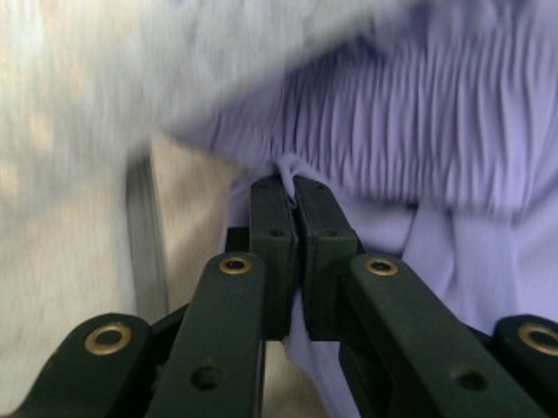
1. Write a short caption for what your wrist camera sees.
Dark gripper pinching lavender fabric
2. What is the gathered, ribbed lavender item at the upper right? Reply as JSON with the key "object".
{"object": "piece of cloth, possibly a garment with an elastic band"}
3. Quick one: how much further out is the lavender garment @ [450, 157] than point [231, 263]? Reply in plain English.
Compared with point [231, 263], the lavender garment @ [450, 157] is farther from the lens by 4.3 cm.
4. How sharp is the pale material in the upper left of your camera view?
It is blurry and out of focus.
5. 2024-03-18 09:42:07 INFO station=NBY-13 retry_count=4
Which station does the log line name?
NBY-13
